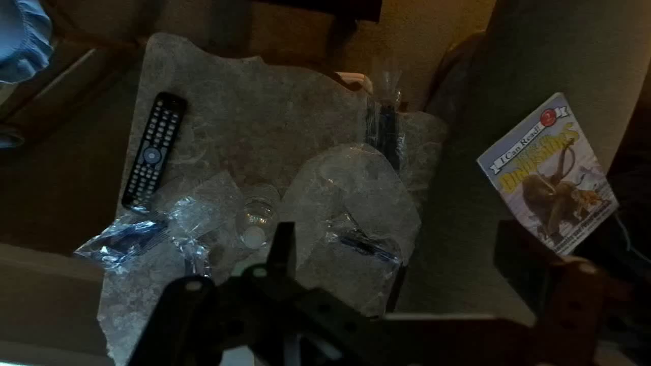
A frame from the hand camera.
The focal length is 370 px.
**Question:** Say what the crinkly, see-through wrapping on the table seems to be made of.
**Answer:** It seems to be made of clear plastic.

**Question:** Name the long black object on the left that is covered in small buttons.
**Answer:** A remote control

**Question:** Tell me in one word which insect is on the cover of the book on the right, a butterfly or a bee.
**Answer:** Beetle

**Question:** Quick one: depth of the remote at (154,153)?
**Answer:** ~60.9 cm

